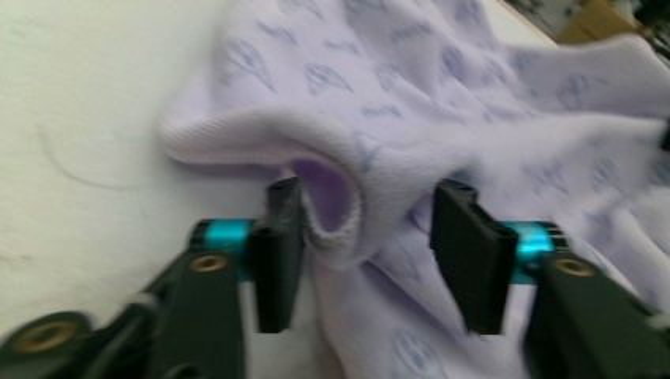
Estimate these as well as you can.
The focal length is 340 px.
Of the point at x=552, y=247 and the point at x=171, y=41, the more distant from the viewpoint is the point at x=171, y=41.
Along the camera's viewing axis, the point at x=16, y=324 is 9 cm out.
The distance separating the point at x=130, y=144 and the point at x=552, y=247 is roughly 15 cm.
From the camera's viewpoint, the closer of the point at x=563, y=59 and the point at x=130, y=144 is the point at x=130, y=144.
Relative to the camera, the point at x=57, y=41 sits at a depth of 16 cm.
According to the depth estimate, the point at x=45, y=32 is 16 cm from the camera.
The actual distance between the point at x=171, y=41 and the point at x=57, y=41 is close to 5 cm.
